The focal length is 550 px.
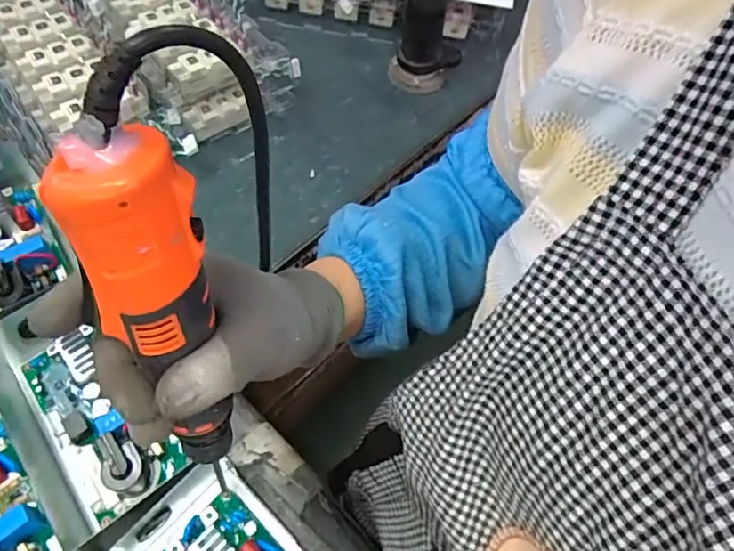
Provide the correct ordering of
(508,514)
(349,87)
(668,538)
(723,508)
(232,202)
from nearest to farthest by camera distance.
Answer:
(723,508), (668,538), (508,514), (232,202), (349,87)

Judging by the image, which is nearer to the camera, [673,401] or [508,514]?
[673,401]

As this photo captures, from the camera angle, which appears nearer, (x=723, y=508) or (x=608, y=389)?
(x=723, y=508)

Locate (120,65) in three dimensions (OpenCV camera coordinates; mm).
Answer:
(-76, -64, 158)

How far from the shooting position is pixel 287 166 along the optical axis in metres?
0.639

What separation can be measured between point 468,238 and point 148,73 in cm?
47.2

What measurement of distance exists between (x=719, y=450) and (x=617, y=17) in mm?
144

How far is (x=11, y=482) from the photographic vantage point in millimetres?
401

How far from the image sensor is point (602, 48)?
20.4 centimetres

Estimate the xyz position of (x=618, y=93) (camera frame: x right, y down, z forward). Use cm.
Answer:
(8.8, -6.5, 19.8)

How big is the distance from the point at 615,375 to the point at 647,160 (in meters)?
0.069

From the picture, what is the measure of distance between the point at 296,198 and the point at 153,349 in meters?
0.396

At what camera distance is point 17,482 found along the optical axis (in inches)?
15.89

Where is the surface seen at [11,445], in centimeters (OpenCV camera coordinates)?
(-28.3, 13.5, 41.8)

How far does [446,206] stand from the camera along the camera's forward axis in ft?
1.224

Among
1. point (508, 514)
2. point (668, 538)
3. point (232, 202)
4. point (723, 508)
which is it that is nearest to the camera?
point (723, 508)

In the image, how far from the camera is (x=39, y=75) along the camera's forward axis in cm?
58.3

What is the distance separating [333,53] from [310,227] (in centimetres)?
32.7

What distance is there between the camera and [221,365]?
0.785ft

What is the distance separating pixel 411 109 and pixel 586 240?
1.863 ft

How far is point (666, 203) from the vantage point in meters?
0.176

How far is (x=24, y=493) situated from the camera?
1.326 feet

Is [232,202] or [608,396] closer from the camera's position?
[608,396]
